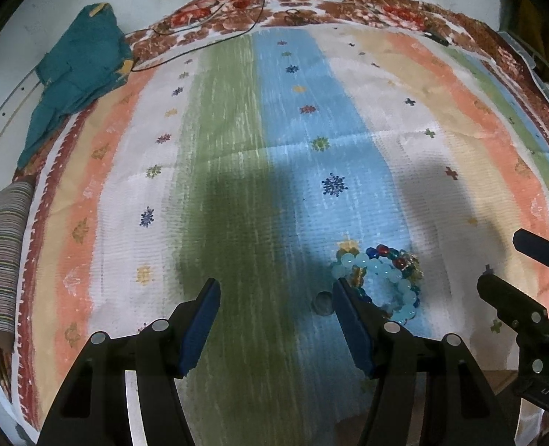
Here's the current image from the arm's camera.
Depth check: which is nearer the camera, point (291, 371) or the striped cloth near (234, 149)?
Point (291, 371)
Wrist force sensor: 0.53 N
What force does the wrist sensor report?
0.53 N
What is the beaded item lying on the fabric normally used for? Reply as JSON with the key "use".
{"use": "worn as jewellery"}
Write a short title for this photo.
Gripper Reaching for Beads
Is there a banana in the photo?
No, there is no banana in view.
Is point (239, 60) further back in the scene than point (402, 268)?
Yes
